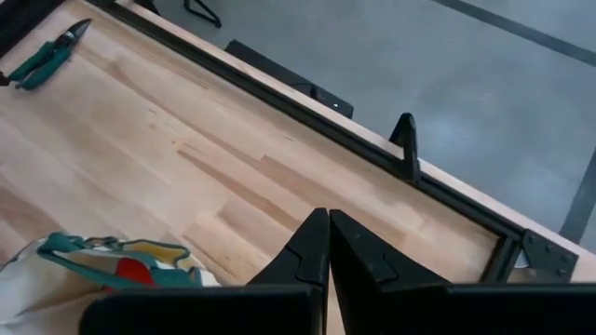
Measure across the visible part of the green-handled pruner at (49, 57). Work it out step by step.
Physical size ≈ 16.9 cm
Edges: (16, 88), (90, 21)
Apparent size = sqrt((90 - 16)^2 + (88 - 21)^2) = 100 px
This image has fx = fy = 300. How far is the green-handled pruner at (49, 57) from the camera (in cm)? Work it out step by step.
Distance = focal length * physical size / apparent size = 300 * 16.9 / 100 = 50.7 cm
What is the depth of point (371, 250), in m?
0.072
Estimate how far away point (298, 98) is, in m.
0.461
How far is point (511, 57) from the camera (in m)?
1.443
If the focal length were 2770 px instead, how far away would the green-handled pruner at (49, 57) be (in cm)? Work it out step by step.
Distance = focal length * physical size / apparent size = 2770 * 16.9 / 100 = 468.1 cm
